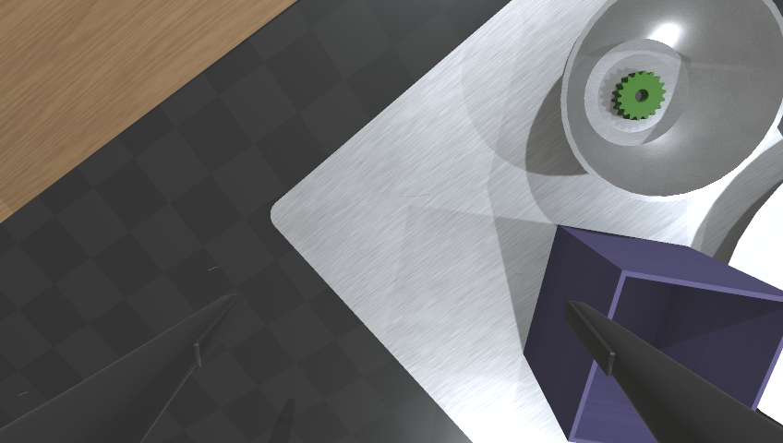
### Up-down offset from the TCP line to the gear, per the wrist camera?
63 mm up

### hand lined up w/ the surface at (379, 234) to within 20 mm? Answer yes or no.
no

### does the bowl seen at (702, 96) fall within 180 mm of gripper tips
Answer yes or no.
no

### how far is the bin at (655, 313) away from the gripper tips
246 mm

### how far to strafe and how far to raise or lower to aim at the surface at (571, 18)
97 mm right, then 106 mm up

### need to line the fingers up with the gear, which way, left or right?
right

